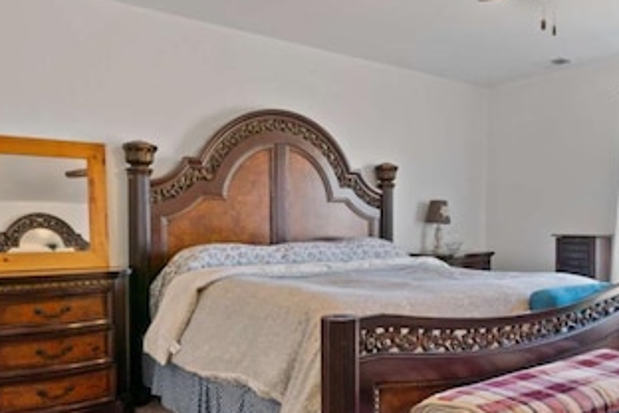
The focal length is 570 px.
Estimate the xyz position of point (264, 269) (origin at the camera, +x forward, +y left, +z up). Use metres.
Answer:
(3.40, 0.24, -0.37)

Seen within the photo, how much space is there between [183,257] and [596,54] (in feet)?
11.6

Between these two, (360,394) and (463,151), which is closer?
(360,394)

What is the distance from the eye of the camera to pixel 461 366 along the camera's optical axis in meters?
2.07

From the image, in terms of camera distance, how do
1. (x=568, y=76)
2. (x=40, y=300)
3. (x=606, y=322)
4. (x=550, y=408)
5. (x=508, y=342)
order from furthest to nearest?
(x=568, y=76) → (x=40, y=300) → (x=606, y=322) → (x=508, y=342) → (x=550, y=408)

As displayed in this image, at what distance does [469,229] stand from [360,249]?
1849 millimetres

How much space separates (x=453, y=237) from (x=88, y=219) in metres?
3.23

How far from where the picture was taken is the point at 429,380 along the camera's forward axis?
6.55ft

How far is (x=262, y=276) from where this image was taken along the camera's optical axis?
3117mm

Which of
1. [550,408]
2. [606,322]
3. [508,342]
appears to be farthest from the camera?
[606,322]

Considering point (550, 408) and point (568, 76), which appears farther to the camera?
point (568, 76)

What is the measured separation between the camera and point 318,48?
4601mm

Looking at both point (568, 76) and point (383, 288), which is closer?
point (383, 288)

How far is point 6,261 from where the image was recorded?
342 cm

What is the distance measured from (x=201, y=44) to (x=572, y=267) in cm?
332

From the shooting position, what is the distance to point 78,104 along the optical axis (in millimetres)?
3721

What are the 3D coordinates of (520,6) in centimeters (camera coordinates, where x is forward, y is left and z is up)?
(354, -134, 125)

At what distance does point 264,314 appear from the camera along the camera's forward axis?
7.96 ft

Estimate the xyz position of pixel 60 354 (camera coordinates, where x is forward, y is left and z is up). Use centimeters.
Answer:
(324, 131, -80)

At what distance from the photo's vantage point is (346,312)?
6.80 feet

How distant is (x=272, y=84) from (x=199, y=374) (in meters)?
2.40

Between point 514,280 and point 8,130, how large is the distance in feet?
9.65

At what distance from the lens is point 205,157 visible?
13.2ft
